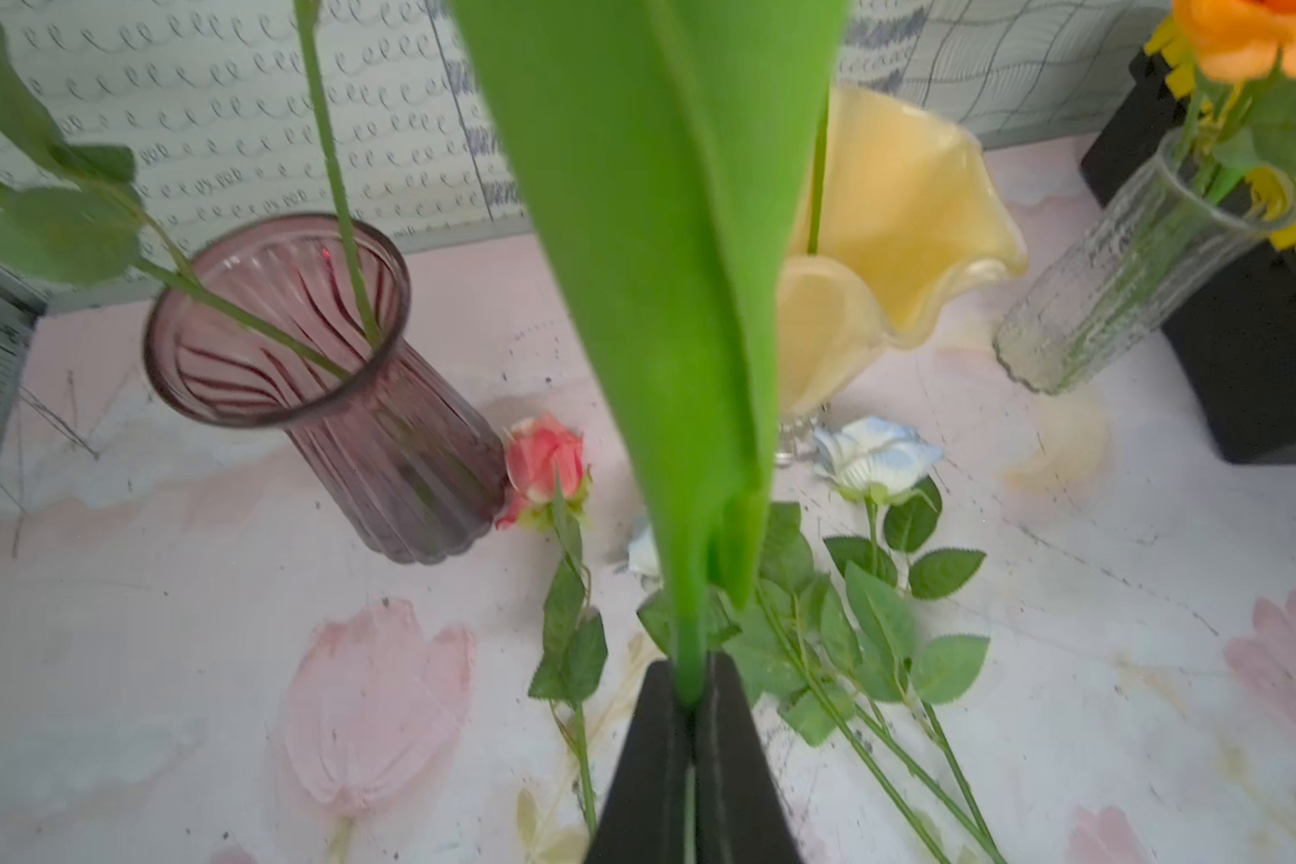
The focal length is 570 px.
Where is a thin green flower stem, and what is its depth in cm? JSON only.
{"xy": [774, 620], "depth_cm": 36.6}
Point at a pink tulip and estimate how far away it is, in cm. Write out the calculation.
Position in the image: (378, 697)
Endpoints: (296, 673), (453, 745)
Apparent size = √((453 − 296)² + (745 − 673)²) = 173 px
Physical size ≈ 10.8 cm
Depth = focal length × physical size ÷ apparent size = 570 × 10.8 ÷ 173 = 35.6 cm
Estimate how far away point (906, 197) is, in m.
0.307
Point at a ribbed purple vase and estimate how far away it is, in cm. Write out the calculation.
Position in the image: (406, 454)
Endpoints: (193, 261), (506, 483)
Apparent size = √((506 − 193)² + (483 − 261)²) = 384 px
Physical size ≈ 20.6 cm
Depth = focal length × physical size ÷ apparent size = 570 × 20.6 ÷ 384 = 30.6 cm
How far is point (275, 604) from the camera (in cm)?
37.2
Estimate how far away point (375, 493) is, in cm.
30.2
